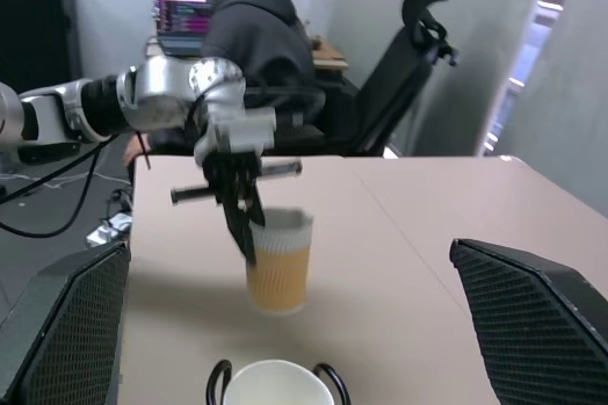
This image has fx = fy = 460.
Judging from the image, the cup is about 0.104m long.
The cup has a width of 0.053m.
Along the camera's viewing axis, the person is 1.221m out.
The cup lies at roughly 0.424m from the camera.
